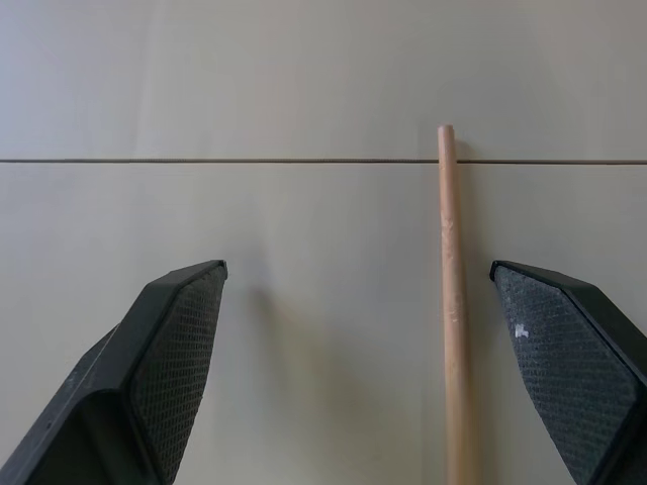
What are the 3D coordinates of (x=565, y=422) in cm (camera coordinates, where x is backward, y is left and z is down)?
(-7.2, -4.4, 3.3)

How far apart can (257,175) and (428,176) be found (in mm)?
51

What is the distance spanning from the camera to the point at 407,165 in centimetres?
11.9

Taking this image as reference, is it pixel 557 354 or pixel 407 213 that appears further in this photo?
pixel 407 213

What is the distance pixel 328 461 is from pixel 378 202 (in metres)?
0.07

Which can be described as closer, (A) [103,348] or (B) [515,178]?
(A) [103,348]

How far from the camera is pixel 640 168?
114mm

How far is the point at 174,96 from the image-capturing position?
13.5 cm

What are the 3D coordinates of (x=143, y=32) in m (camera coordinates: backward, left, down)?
(-0.144, 0.066, -0.078)

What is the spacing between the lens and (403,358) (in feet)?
0.33

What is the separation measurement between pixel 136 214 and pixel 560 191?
4.91 inches

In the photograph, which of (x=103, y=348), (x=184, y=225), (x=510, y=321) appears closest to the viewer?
(x=103, y=348)

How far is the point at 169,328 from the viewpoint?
0.07m

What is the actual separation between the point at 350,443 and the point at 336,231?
55 millimetres

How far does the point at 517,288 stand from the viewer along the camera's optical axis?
0.09 m

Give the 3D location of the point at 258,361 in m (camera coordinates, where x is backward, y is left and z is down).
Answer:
(-0.102, 0.017, 0.030)

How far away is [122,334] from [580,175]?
0.12 meters

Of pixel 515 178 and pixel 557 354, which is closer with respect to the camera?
pixel 557 354

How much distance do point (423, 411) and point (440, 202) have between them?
56mm

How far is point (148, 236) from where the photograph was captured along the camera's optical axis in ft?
0.39

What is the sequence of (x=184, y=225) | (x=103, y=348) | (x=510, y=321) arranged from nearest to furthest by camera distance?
(x=103, y=348), (x=510, y=321), (x=184, y=225)

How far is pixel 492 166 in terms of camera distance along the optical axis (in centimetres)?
11.6

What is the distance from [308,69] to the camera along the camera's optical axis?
134 mm
